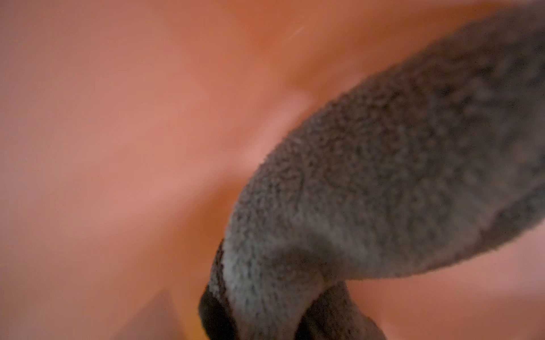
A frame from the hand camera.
the surface at <468, 140> to the surface at <414, 199> straight line: 2.6 centimeters.
depth at the surface at <485, 77>: 6.8 centimeters.
measured distance the surface at <452, 163> to the surface at <441, 76>: 3.3 centimeters.
estimated depth of the surface at <445, 72>: 7.6 centimeters.
straight-line distance the surface at <464, 199> to the surface at <485, 77>: 4.2 centimeters.
